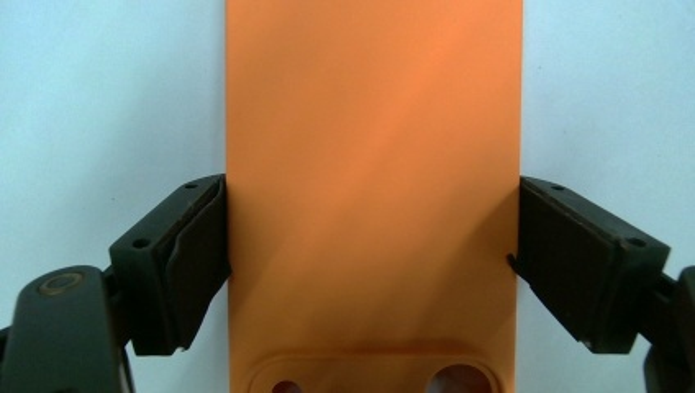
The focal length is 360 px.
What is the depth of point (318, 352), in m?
0.09
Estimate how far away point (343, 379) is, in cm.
8.4
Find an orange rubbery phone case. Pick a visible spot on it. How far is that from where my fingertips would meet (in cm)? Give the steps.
Where the fingertips would meet: at (363, 181), depth: about 10.8 cm
Orange rubbery phone case: at (374, 82), depth: about 8.2 cm
Forward = object depth - fingertip depth = 8.2 - 10.8 = -2.6 cm
Right of the fingertips: about 0.2 cm
Down from the fingertips: about -2.2 cm
Straight-line distance = sqrt(forward^2 + right^2 + down^2) = sqrt((-2.6)^2 + 0.2^2 + (-2.2)^2) = 3.4 cm
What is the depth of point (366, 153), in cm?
8.3
